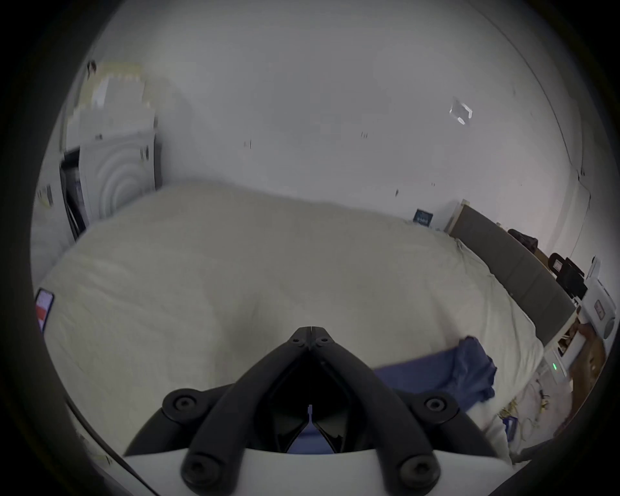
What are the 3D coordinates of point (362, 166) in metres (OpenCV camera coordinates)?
(0.311, -0.497, 1.006)

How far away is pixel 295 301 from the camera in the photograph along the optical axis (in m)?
0.393

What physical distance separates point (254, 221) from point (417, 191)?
3.590ft

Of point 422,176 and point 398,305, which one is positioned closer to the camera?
point 398,305

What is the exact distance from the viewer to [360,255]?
62.2 centimetres

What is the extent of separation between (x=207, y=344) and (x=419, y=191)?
1384 mm

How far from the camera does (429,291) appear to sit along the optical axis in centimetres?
53.9

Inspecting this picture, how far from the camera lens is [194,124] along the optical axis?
2.584 feet

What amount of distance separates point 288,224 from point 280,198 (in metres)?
0.313

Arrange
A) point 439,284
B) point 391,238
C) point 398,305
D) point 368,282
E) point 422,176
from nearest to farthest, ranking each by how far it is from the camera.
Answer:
point 398,305 → point 368,282 → point 439,284 → point 391,238 → point 422,176

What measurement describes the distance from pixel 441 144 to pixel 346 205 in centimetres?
82.9

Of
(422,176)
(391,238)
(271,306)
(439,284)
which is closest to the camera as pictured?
(271,306)

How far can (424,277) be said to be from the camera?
1.958 feet

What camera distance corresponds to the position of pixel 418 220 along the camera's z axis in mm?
1223

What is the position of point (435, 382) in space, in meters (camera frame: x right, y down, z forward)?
(0.274, 0.295, 0.267)

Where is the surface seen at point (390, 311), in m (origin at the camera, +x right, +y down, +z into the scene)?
(0.208, 0.164, 0.429)

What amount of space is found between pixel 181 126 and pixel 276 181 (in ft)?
2.421

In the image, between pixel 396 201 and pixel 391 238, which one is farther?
pixel 396 201

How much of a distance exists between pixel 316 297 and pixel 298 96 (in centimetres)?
101.1

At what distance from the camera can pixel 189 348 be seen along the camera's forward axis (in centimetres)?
23.8

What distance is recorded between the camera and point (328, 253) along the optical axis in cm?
58.5

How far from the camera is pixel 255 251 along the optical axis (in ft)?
1.645

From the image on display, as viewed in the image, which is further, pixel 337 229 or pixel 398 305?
pixel 337 229
